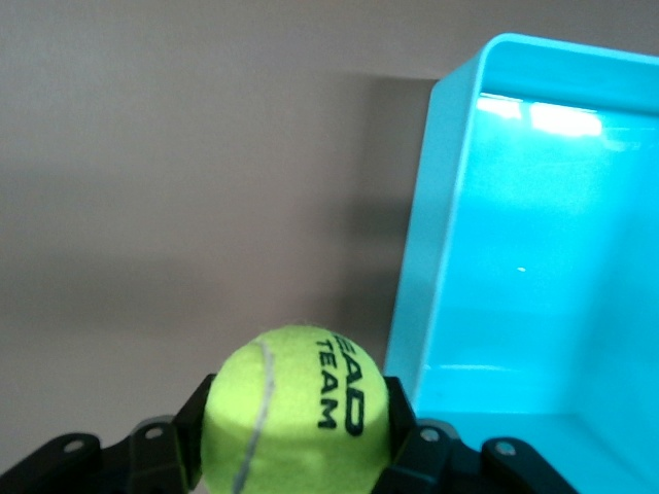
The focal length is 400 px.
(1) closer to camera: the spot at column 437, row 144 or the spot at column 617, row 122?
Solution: spot at column 437, row 144
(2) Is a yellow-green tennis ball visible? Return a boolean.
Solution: True
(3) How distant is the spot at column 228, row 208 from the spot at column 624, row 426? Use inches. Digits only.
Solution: 16.1
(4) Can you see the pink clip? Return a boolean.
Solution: False
